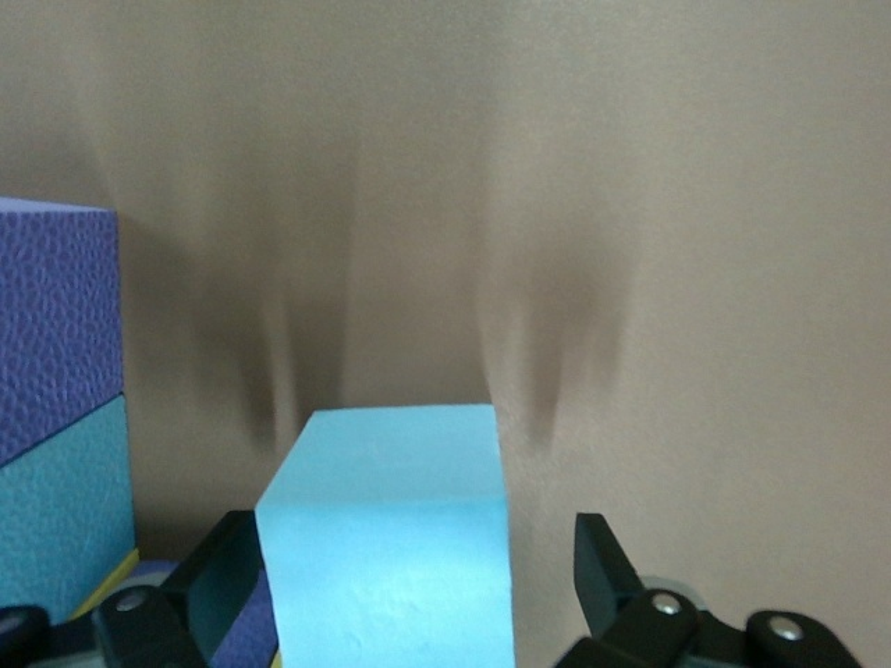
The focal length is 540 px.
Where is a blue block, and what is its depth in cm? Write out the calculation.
Position in the image: (382, 514)
Edge pixels: (262, 545), (507, 535)
Size in pixels = √((507 - 262)² + (545 - 535)²) = 245 px
Actual size ≈ 5.6 cm
Distance = focal length · actual size / size in pixels = 540 · 5.6 / 245 = 12.3 cm
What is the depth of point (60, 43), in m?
0.151
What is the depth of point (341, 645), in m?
0.128
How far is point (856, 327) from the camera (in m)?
0.172
